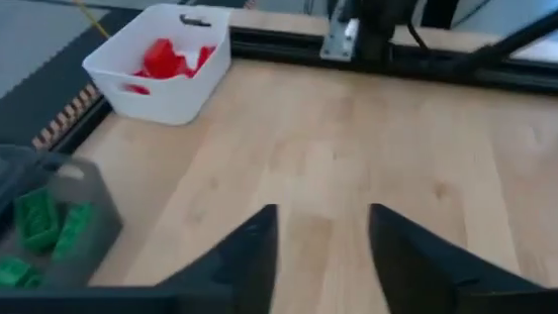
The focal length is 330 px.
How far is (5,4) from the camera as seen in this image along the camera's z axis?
2.628 meters

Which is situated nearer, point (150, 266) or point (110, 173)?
point (150, 266)

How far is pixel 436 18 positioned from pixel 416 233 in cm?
83.0

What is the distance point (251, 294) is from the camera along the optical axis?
6.8cm

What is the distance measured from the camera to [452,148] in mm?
413

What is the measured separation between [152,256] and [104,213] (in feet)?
0.204

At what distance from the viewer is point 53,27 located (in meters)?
2.338

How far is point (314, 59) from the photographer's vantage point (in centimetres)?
53.5

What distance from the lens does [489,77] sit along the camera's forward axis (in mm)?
483

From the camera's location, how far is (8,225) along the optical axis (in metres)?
0.354

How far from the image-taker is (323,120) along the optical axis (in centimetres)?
45.7

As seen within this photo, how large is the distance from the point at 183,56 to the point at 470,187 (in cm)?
46.3

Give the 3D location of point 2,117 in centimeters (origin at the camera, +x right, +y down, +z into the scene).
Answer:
(-39.3, -5.6, 48.0)

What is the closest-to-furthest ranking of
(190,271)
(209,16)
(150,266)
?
(190,271) → (150,266) → (209,16)

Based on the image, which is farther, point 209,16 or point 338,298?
point 209,16

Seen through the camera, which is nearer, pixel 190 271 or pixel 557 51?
pixel 190 271

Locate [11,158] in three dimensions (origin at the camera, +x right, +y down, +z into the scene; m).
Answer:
(-0.266, 0.001, 0.334)

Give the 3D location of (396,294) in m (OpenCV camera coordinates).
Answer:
(0.030, 0.036, 0.082)

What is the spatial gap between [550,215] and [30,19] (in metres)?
3.127

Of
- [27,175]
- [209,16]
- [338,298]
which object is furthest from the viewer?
[209,16]

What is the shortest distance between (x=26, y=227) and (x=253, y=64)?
1.245 feet

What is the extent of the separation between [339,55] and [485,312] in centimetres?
51.5

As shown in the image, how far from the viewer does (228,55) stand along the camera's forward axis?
0.533 meters
